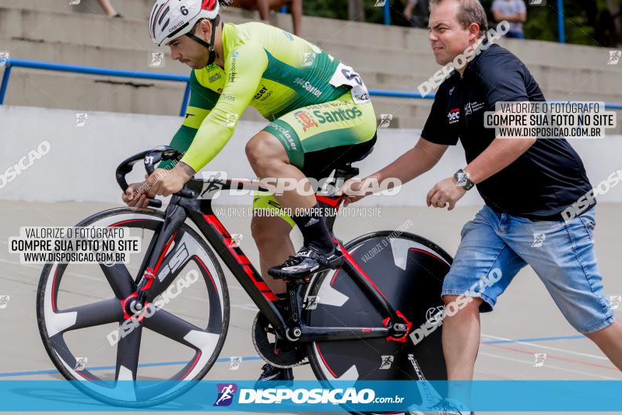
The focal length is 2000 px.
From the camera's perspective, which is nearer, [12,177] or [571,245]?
[571,245]

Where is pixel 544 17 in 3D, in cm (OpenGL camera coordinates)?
(622, 506, -5333)

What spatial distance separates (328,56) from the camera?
8.88m

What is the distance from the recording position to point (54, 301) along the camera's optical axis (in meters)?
7.92

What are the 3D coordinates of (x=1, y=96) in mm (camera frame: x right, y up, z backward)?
(-2826, 1008, -18258)

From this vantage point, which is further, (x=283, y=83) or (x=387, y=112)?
(x=387, y=112)

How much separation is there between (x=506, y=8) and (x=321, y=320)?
24.9 meters

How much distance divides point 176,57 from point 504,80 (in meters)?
1.39

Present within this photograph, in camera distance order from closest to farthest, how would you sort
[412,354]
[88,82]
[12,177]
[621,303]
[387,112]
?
[412,354] → [621,303] → [12,177] → [88,82] → [387,112]

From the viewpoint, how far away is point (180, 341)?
845 centimetres

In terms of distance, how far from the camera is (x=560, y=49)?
35.3m

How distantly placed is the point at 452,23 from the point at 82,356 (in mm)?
2077

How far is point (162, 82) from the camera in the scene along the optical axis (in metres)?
22.7

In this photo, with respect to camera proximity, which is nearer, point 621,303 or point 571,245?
point 571,245

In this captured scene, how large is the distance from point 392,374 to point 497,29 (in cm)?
1725

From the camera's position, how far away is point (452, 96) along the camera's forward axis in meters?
8.09

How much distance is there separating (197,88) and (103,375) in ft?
4.34

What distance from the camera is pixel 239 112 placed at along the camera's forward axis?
7807 millimetres

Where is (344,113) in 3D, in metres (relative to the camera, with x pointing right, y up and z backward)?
(0.15, 0.41, -8.68)

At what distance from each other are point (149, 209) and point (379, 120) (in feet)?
56.9

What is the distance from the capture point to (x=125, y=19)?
2366 centimetres

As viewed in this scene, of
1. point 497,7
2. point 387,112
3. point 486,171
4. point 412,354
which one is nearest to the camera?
point 486,171

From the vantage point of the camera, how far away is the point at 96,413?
7865 millimetres
